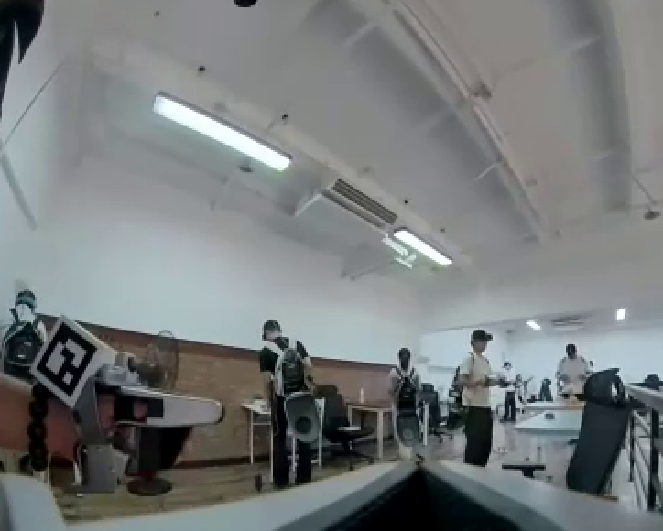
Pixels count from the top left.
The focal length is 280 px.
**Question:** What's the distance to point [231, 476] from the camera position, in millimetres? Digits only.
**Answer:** 2516

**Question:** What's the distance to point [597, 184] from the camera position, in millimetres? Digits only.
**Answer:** 2447

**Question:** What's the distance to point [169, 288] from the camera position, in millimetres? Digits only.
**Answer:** 3137

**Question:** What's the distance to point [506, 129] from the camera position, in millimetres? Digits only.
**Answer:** 2347

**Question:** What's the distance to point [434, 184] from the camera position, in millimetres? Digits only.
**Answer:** 3186

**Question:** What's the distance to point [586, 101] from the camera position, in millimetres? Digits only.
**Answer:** 1765

